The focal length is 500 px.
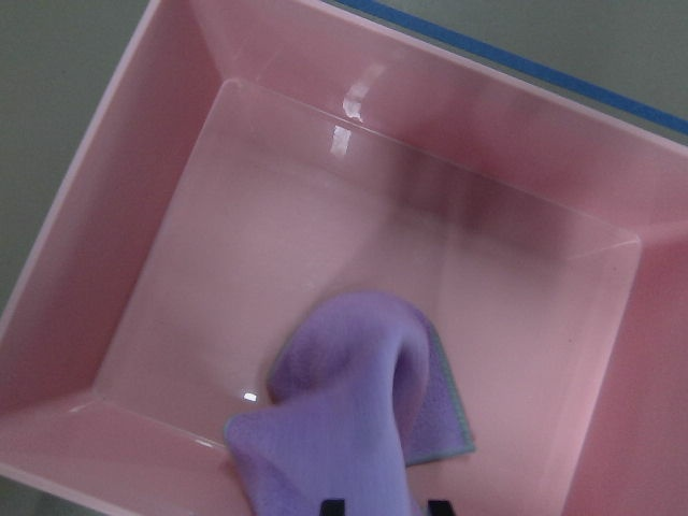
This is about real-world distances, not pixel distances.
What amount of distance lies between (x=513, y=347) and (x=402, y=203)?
4.61 inches

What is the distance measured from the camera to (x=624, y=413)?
0.296 metres

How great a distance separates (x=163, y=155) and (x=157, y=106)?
0.034 metres

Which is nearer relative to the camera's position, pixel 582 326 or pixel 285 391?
pixel 285 391

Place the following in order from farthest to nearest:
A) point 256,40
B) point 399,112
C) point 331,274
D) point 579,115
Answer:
point 331,274
point 399,112
point 256,40
point 579,115

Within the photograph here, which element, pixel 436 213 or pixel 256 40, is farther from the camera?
pixel 436 213

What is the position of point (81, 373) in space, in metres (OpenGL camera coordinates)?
(-0.150, -0.067, -0.282)

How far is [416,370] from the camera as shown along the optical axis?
11.22 inches

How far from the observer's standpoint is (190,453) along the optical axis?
11.25 inches

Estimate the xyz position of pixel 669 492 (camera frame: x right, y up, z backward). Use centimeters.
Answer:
(16.4, -12.0, -25.1)

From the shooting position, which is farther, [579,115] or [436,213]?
[436,213]

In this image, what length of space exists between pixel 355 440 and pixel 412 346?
68 millimetres

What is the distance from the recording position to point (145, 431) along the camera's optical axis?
290 millimetres

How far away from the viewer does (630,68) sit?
1.146 feet

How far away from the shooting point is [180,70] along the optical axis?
265 millimetres

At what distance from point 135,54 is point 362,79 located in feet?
0.374

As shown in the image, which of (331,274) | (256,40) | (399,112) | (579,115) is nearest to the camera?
(579,115)

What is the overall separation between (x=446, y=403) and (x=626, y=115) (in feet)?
0.765

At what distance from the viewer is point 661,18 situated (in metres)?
0.355

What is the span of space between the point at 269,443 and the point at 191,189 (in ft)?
0.533

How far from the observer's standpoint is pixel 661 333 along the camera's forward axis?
0.292 metres

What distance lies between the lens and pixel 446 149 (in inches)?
12.43

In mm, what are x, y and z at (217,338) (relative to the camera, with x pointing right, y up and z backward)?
(-79, -51, -308)
